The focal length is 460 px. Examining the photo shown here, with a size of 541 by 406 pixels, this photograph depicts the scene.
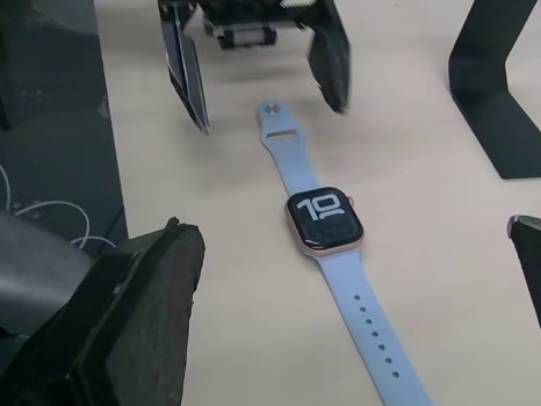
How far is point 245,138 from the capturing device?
285 millimetres

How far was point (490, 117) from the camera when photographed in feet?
1.075

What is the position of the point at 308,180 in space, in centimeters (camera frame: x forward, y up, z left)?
(26.7, 1.3, -2.3)

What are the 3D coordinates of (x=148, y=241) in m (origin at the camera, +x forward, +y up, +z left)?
(0.084, -0.007, 0.022)

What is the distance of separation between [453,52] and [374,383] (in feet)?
0.864

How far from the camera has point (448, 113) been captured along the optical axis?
32.9 cm

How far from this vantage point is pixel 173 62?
0.251 metres

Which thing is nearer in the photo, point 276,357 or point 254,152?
point 276,357

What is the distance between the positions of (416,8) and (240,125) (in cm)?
26.1

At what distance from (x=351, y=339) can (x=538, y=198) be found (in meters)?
0.165

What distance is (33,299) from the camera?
0.394m

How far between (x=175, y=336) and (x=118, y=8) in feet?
1.174

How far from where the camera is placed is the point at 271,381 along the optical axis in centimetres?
19.3

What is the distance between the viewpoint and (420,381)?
7.72 inches

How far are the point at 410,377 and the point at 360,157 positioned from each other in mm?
138

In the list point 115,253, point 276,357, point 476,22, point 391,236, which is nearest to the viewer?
point 115,253

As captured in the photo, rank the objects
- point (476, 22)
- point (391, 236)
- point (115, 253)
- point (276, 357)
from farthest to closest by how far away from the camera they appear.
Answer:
point (476, 22), point (391, 236), point (276, 357), point (115, 253)

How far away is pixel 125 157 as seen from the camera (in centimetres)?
26.5

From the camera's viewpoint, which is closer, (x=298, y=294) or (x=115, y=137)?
(x=298, y=294)

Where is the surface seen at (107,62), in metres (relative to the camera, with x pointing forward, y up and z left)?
(0.324, 0.098, 0.113)

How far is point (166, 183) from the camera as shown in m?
0.255

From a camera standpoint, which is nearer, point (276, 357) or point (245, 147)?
point (276, 357)
